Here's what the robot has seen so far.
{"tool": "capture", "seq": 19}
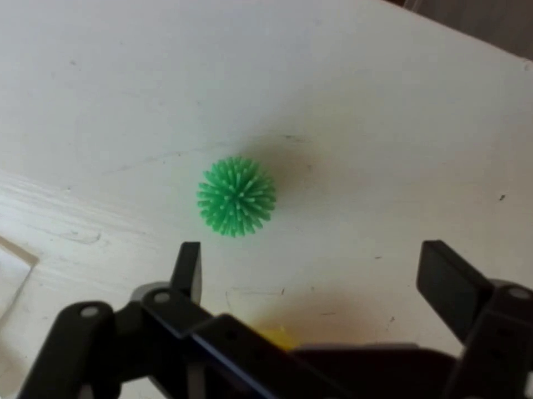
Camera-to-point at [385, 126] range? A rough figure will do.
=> 22 centimeters.
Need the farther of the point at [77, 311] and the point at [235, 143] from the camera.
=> The point at [235, 143].
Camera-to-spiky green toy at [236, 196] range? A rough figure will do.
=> 19 centimeters.
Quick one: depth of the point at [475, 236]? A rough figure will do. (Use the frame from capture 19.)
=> 23 centimeters.
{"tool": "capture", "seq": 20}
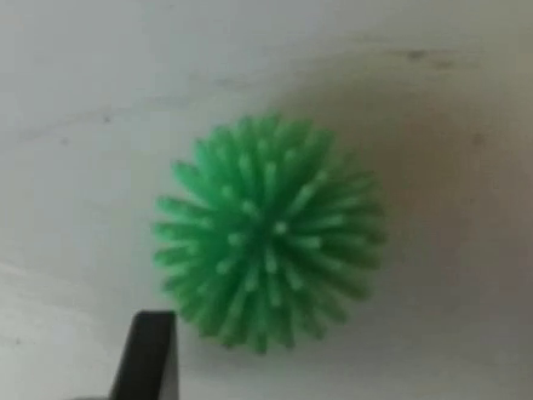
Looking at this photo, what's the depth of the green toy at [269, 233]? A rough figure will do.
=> 14 centimeters.
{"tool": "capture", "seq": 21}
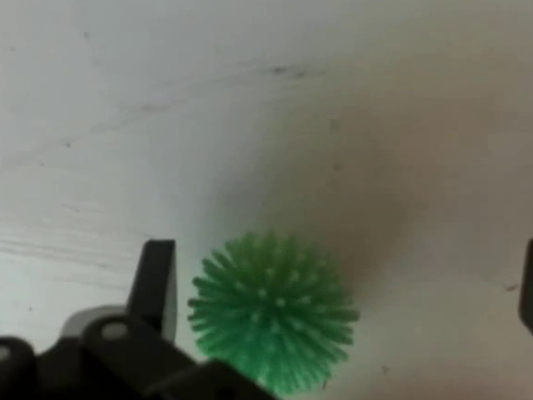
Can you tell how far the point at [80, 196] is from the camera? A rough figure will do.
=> 18 centimeters.
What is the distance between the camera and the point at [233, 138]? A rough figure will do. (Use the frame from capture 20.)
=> 15 centimeters.
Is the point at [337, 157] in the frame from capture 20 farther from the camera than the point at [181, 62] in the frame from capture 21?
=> No.
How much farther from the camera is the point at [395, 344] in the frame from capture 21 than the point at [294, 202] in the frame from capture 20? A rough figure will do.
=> 4 centimeters.
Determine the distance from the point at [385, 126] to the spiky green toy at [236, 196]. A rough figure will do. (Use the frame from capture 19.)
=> 9 centimeters.
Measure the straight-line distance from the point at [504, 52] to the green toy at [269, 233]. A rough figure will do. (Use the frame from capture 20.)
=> 6 centimeters.
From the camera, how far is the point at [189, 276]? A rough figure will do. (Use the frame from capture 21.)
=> 18 centimeters.
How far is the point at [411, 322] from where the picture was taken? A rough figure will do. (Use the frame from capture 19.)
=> 24 centimeters.
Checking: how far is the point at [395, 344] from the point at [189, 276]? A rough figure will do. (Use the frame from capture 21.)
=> 6 centimeters.
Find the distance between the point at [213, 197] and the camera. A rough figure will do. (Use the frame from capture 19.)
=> 19 centimeters.
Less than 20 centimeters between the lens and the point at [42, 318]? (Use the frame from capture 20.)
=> Yes.
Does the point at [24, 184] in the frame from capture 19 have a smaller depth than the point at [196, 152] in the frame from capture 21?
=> No.
